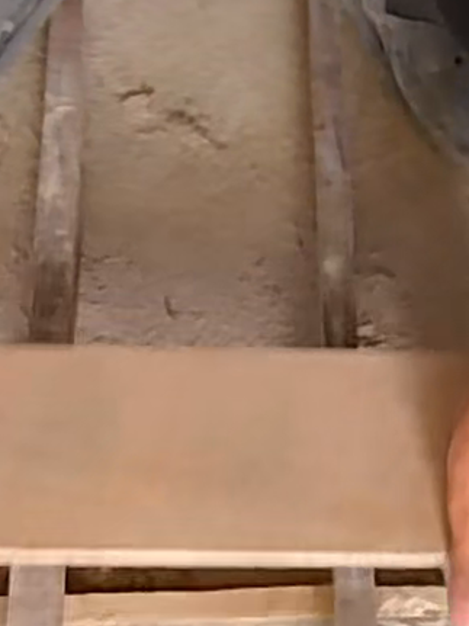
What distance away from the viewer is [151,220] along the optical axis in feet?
2.152

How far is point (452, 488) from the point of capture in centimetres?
50.1

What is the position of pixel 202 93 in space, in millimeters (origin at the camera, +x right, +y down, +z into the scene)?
(-23, -156, 689)

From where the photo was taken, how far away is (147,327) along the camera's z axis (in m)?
0.637

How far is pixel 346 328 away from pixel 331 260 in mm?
43

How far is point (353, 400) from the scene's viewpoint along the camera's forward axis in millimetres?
544

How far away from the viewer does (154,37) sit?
0.706 meters

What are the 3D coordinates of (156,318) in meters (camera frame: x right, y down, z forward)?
(-0.050, 0.003, 0.638)

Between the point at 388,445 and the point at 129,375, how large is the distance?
5.82 inches

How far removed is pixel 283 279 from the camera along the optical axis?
64.8cm

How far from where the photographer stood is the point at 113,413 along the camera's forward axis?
55.6 centimetres

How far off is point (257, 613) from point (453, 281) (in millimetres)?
237

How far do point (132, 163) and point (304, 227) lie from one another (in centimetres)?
12.7

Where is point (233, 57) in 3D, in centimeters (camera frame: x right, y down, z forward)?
(-0.1, -18.5, 70.0)

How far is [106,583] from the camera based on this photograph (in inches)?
23.07

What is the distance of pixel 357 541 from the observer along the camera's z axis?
52.6 cm

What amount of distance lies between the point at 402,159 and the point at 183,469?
0.271 metres

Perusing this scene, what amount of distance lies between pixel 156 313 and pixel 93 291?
0.045m
